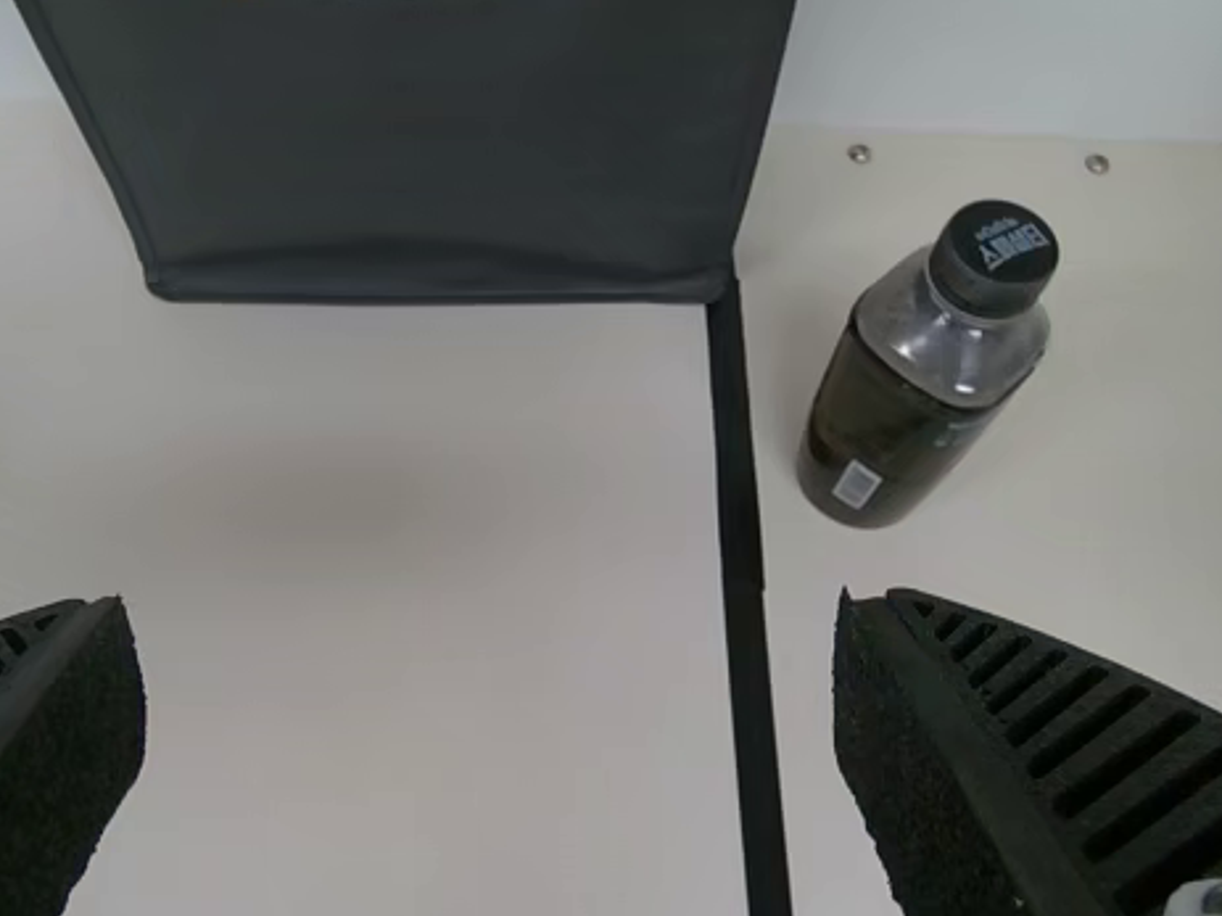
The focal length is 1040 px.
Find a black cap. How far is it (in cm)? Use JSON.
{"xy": [996, 252], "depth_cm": 34.9}
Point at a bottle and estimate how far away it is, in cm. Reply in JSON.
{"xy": [943, 339], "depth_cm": 37.0}
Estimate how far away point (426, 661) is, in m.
0.452
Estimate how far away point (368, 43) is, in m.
0.386
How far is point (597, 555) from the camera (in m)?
0.477
